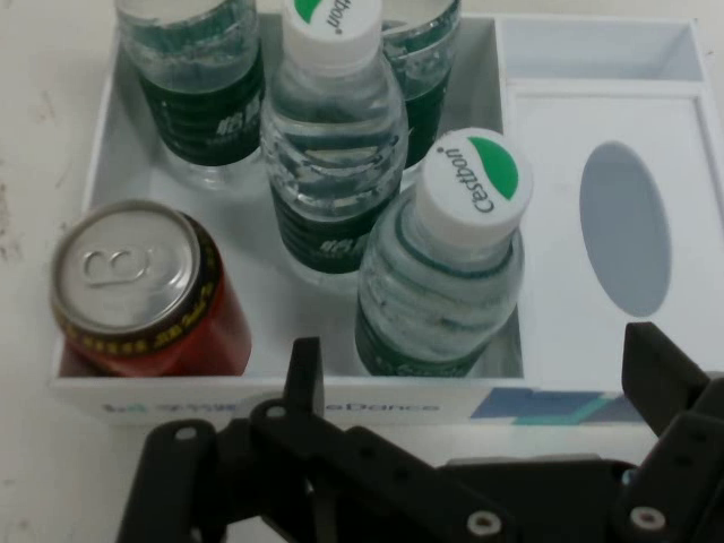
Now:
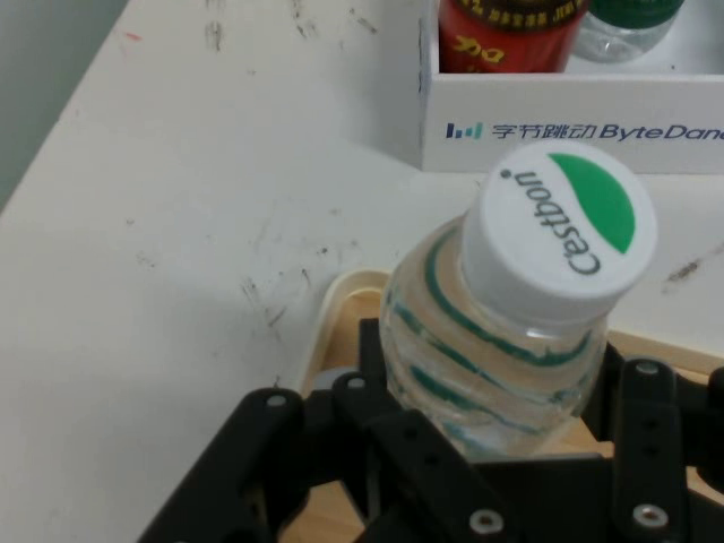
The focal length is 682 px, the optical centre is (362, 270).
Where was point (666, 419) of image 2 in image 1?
on the gripper
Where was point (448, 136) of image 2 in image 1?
[110, 411]
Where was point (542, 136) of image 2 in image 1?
[215, 409]
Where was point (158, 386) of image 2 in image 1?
out of view
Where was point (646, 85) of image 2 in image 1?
hidden
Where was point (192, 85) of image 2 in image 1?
out of view
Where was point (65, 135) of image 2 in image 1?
out of view
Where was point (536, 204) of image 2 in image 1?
moved
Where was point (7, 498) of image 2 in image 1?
out of view
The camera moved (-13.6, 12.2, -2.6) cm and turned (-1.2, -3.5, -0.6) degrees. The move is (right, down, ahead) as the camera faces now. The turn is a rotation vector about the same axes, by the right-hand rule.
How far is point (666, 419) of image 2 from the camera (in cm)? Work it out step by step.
In image 1: it moves with the camera, so can't triangulate
Depth by eye ≈ 11.9 cm
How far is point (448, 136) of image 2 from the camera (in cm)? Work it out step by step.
In image 1: (110, 411)
Lens distortion: small
Without the rotation = (110, 411) rotated by (1.2, 3.5, 0.6) degrees = (156, 391)
Disparity in x = 156 - 448 = -292 px
Pixels from centre = 156 - 362 = -206 px
Depth = (focal length · move right - pixels from centre · move ahead) / disparity = (682 · (-13.6) - (-206) · (-2.6)) / (-292) = (-9275.2 - 535.6) / (-292) = -9810.8 / (-292) = 33.6 cm
